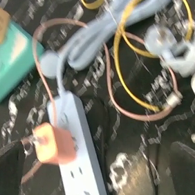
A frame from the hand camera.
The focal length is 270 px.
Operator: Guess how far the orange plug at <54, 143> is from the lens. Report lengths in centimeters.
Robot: ~30.1 centimeters
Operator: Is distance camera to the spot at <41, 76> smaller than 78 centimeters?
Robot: yes
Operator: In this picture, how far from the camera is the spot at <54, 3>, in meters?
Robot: ~0.484 meters
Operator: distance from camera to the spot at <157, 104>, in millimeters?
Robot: ~334 millimeters
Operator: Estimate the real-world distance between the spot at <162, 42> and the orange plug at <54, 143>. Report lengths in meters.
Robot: ~0.175 meters
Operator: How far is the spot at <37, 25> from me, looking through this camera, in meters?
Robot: ~0.486 meters
